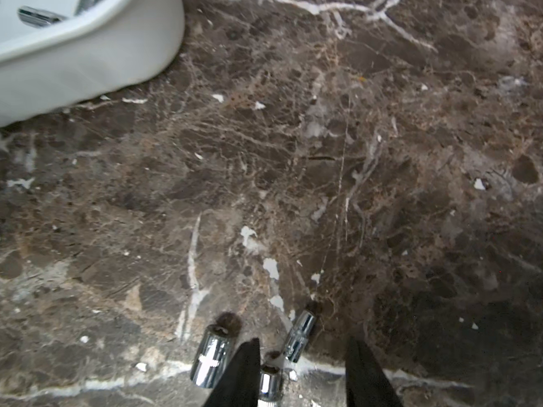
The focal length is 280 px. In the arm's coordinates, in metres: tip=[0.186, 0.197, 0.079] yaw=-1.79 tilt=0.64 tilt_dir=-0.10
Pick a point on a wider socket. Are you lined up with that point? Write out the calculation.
Wider socket: pixel (212, 354)
Where the gripper would land if it went straight down: (311, 304)
Error right in the image ≈ -0.052 m
Error up in the image ≈ -0.022 m
Image right, in the arm's axes = (cos(yaw), sin(yaw)) = (cos(-1.79), sin(-1.79)) = (-0.217, -0.976)
Image up, in the arm's axes = (-sin(yaw), cos(yaw)) = (0.976, -0.217)
Move = error right · image right + error up · image up = -0.052 · (-0.217, -0.976) + (-0.022) · (0.976, -0.217) = (-0.010, 0.056) m
New position = tip + move = (0.186, 0.197) + (-0.010, 0.056) = (0.176, 0.253) m
Length of the move = √((-0.010)² + 0.056²) = 0.057 m
Lined up (within 0.02 m)? 0.057 ≥ 0.02, so no
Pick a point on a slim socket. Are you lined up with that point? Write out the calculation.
Slim socket: pixel (299, 336)
Where the gripper would land if it went straight down: (311, 304)
Error right in the image ≈ -0.006 m
Error up in the image ≈ -0.014 m
Image right, in the arm's axes = (cos(yaw), sin(yaw)) = (cos(-1.79), sin(-1.79)) = (-0.217, -0.976)
Image up, in the arm's axes = (-sin(yaw), cos(yaw)) = (0.976, -0.217)
Move = error right · image right + error up · image up = -0.006 · (-0.217, -0.976) + (-0.014) · (0.976, -0.217) = (-0.012, 0.009) m
New position = tip + move = (0.186, 0.197) + (-0.012, 0.009) = (0.174, 0.206) m
Length of the move = √((-0.012)² + 0.009²) = 0.015 m
Lined up (within 0.02 m)? 0.015 < 0.02, so yes
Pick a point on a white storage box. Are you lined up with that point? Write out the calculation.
White storage box: pixel (78, 62)
Where the gripper would land if it went straight down: (311, 304)
Error right in the image ≈ -0.123 m
Error up in the image ≈ 0.122 m
Image right, in the arm's axes = (cos(yaw), sin(yaw)) = (cos(-1.79), sin(-1.79)) = (-0.217, -0.976)
Image up, in the arm's axes = (-sin(yaw), cos(yaw)) = (0.976, -0.217)
Move = error right · image right + error up · image up = -0.123 · (-0.217, -0.976) + 0.122 · (0.976, -0.217) = (0.146, 0.094) m
New position = tip + move = (0.186, 0.197) + (0.146, 0.094) = (0.332, 0.291) m
Length of the move = √(0.146² + 0.094²) = 0.174 m
Lined up (within 0.02 m)? 0.174 ≥ 0.02, so no
